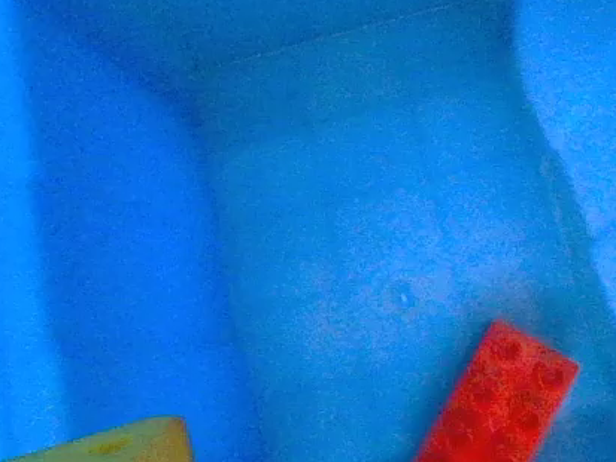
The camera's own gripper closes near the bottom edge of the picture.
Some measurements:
Question: What direction, left or right, puts the gripper in line with the red brick?
Answer: right

Question: how far do I still have to push forward to be even with the red brick
Answer: approximately 0.073 meters

